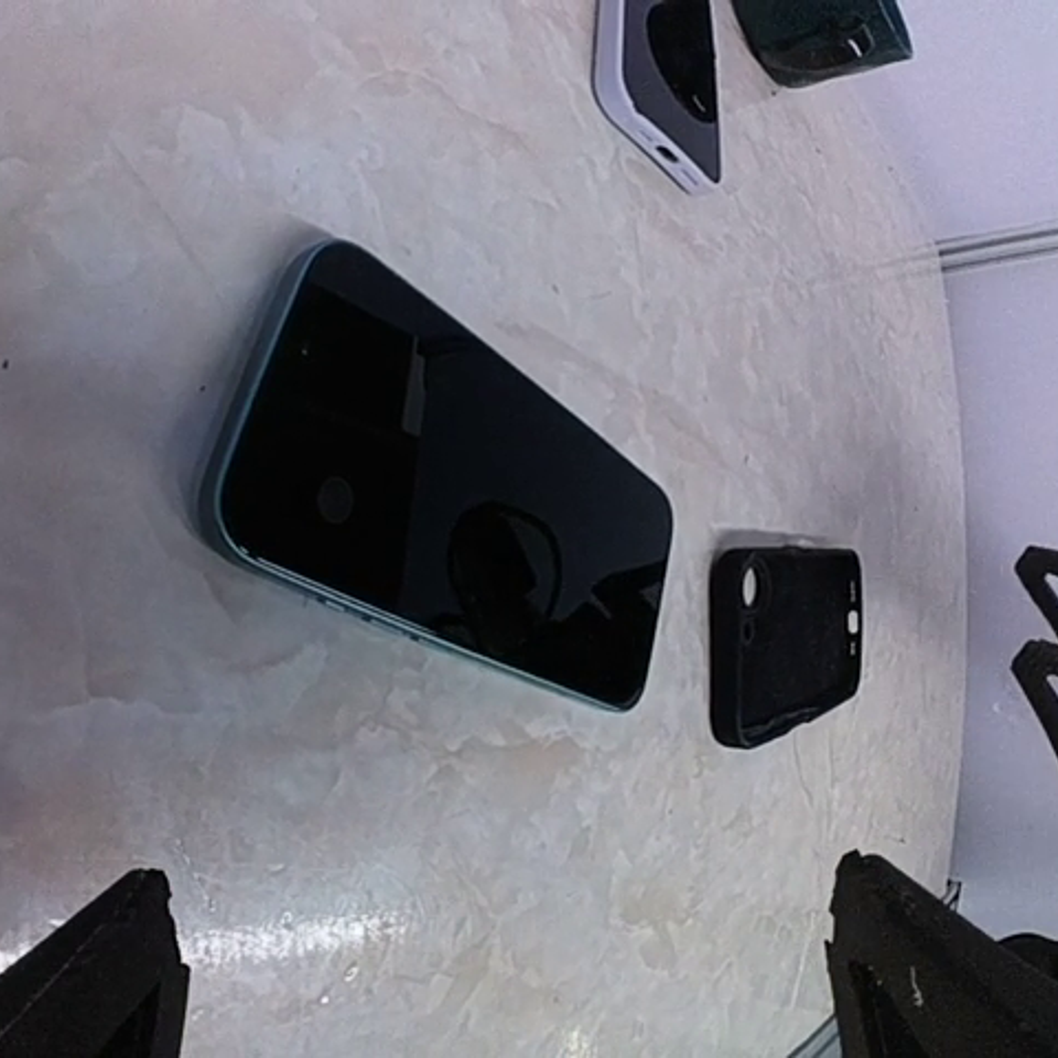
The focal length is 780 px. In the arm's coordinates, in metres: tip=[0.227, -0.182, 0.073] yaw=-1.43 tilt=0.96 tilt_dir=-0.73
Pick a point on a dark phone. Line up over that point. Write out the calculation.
Dark phone: at (395, 472)
Spot straight below the gripper: (246, 819)
Error right in the picture ≈ 0.030 m
Error up in the picture ≈ 0.069 m
Picture right, in the arm's axes = (cos(yaw), sin(yaw)) = (cos(-1.43), sin(-1.43)) = (0.140, -0.990)
Picture up, in the arm's axes = (-sin(yaw), cos(yaw)) = (0.990, 0.140)
Move = error right · picture right + error up · picture up = 0.030 · (0.140, -0.990) + 0.069 · (0.990, 0.140) = (0.073, -0.020) m
Goal = tip + move = (0.227, -0.182) + (0.073, -0.020) = (0.300, -0.202) m
Length of the move = √(0.073² + (-0.020)²) = 0.076 m
Already lined up (within 0.02 m)? 0.076 ≥ 0.02, so no
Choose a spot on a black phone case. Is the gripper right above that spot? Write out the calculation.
Black phone case: at (787, 649)
Spot straight below the gripper: (246, 819)
Error right in the picture ≈ 0.248 m
Error up in the picture ≈ 0.019 m
Picture right, in the arm's axes = (cos(yaw), sin(yaw)) = (cos(-1.43), sin(-1.43)) = (0.140, -0.990)
Picture up, in the arm's axes = (-sin(yaw), cos(yaw)) = (0.990, 0.140)
Move = error right · picture right + error up · picture up = 0.248 · (0.140, -0.990) + 0.019 · (0.990, 0.140) = (0.054, -0.243) m
Goal = tip + move = (0.227, -0.182) + (0.054, -0.243) = (0.281, -0.425) m
Length of the move = √(0.054² + (-0.243)²) = 0.249 m
Lined up (within 0.02 m)? 0.249 ≥ 0.02, so no
